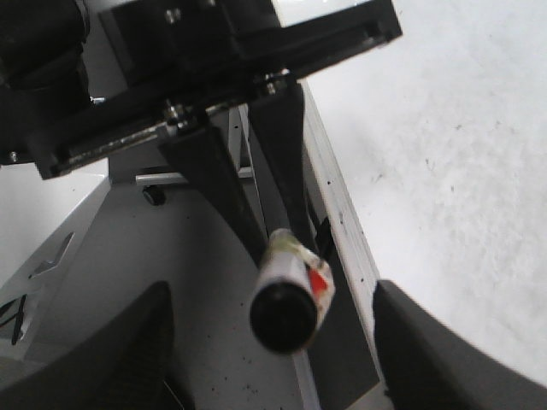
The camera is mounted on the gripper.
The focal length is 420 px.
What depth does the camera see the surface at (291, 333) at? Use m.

It's roughly 0.089m from the lens.

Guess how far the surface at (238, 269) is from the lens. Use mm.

Estimated at 1159mm.

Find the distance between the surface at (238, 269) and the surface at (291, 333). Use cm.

Roughly 108.9cm.

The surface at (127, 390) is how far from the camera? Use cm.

It's about 8.0cm away.

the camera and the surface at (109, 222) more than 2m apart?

No

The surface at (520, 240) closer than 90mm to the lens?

No

